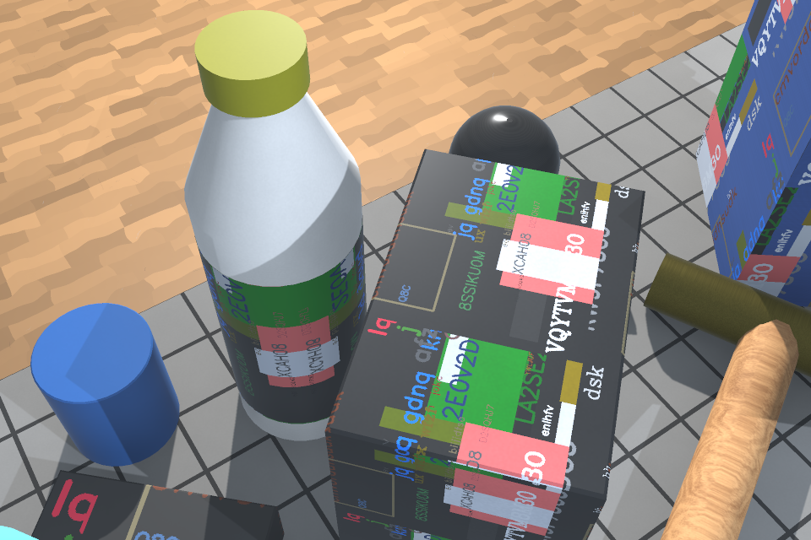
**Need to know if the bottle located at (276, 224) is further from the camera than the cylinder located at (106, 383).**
No

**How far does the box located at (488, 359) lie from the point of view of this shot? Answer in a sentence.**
The box located at (488, 359) is at a depth of 7.9 in.

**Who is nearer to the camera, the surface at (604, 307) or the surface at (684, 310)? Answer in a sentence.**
Depth-wise, of the surface at (604, 307) and the surface at (684, 310), the nearer is the surface at (604, 307).

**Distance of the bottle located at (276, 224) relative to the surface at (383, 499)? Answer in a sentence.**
The distance separating the surface at (383, 499) and the bottle located at (276, 224) is roughly 3.5 in.

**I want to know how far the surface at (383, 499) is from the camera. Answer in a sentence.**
Measured from the camera, the surface at (383, 499) is 8.3 in away.

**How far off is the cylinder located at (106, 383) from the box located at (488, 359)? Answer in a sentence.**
The 3D distance between the box located at (488, 359) and the cylinder located at (106, 383) comes to 6.8 in.

